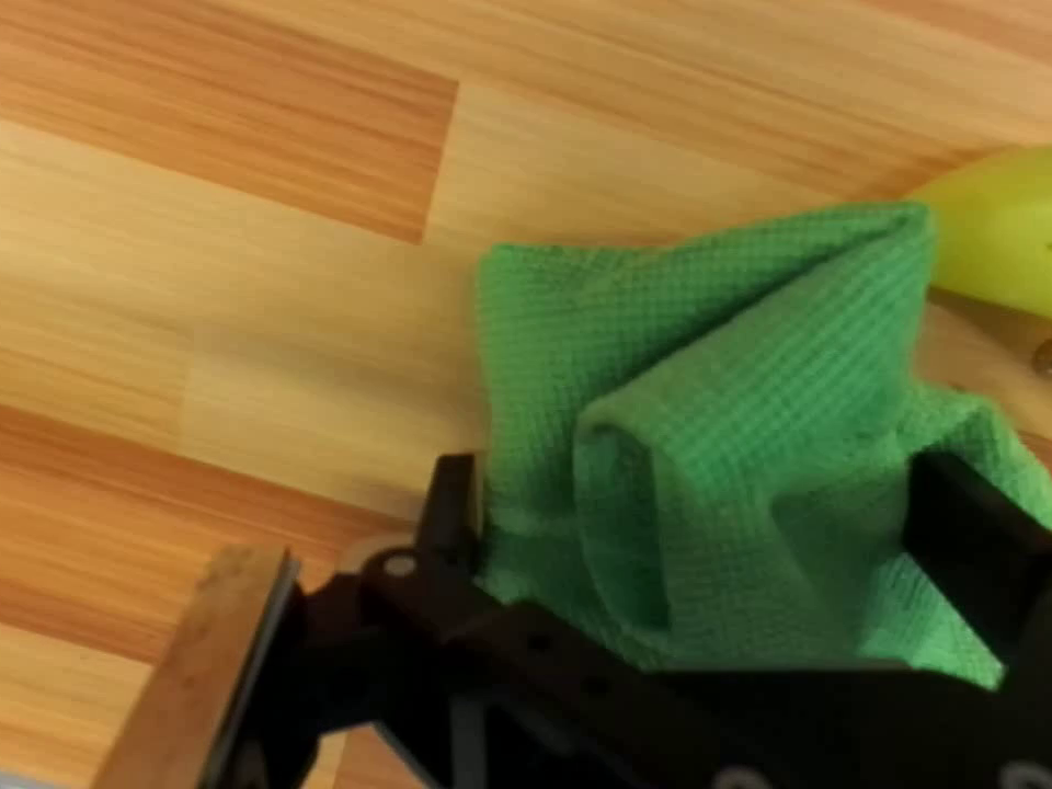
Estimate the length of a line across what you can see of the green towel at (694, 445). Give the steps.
Real size ≈ 9.1 cm
Edge pixels: (490, 447), (1019, 443)
Size in the image = sqrt((1019 - 490)^2 + (447 - 443)^2) = 529 px
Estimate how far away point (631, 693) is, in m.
0.084
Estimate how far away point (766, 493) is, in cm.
12.8
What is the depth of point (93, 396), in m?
0.157
